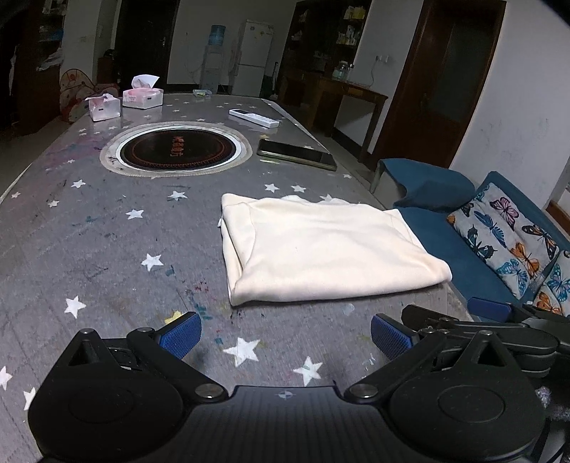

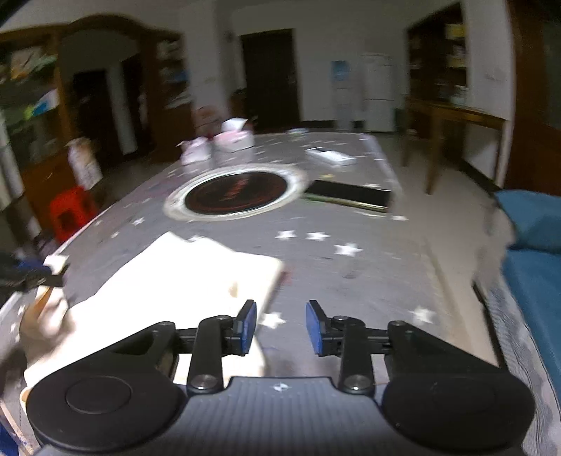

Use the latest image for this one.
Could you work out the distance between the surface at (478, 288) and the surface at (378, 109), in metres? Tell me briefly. About 3.837m.
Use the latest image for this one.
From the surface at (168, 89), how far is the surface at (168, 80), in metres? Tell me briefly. Roughly 0.147m in a straight line.
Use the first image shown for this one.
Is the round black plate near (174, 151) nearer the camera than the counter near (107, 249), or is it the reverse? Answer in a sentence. The counter is nearer the lens.
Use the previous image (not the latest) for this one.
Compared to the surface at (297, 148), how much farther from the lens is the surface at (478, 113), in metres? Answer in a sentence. My estimate is 0.768m.
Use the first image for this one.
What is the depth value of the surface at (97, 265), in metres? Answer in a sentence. It's roughly 0.224m from the lens.
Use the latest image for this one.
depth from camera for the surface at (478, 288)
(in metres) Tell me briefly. Maybe 0.997m.
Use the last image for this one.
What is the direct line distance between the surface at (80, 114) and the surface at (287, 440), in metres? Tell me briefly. Close to 5.204m.
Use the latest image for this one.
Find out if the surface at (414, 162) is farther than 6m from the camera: no
